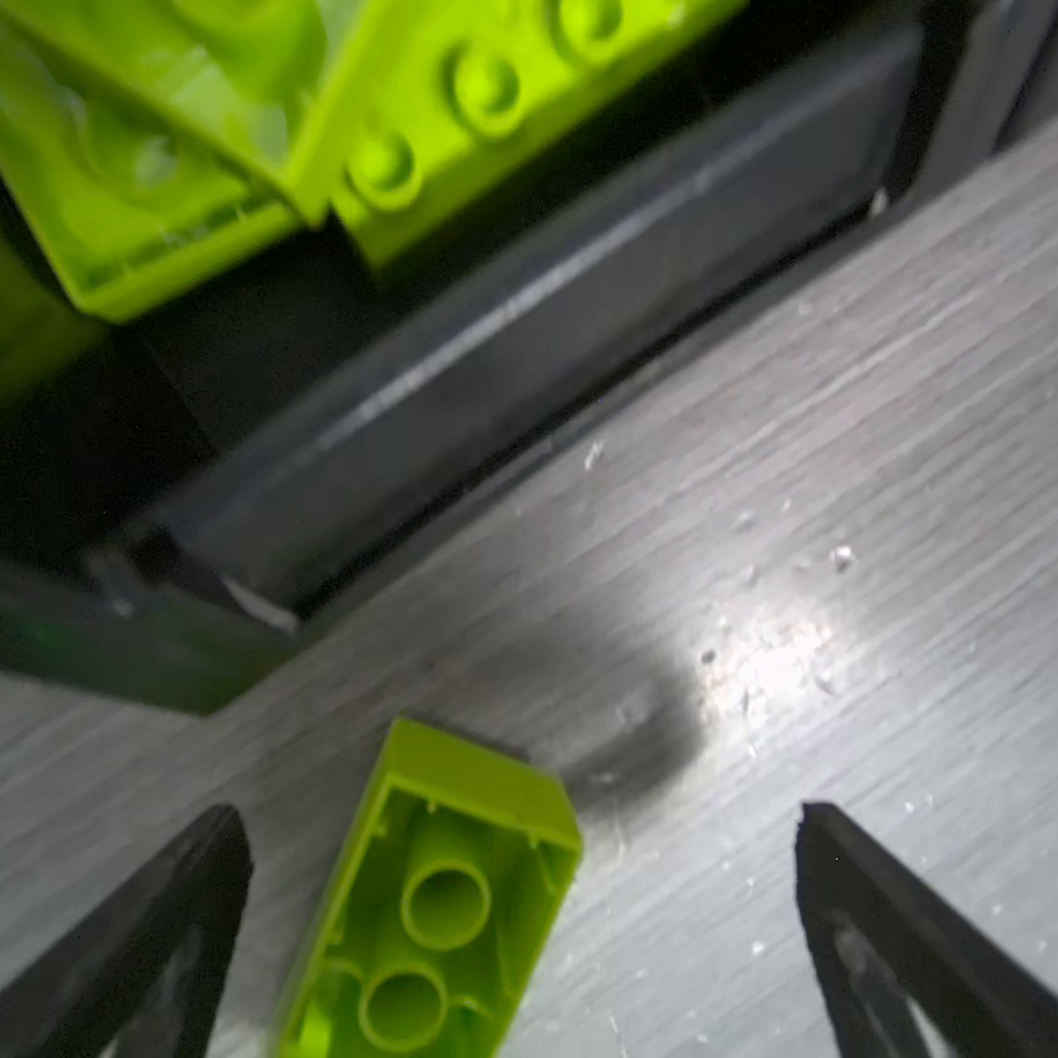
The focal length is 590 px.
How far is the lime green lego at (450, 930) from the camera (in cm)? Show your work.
Real size: about 3.2 cm
Edge pixels: (329, 882), (534, 964)
Apparent size = sqrt((534 - 329)^2 + (964 - 882)^2) = 221 px
Distance = focal length * real size / apparent size = 590 * 3.2 / 221 = 8.5 cm
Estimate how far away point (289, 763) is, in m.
0.10
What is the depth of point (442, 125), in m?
0.07
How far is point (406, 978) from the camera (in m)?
0.09
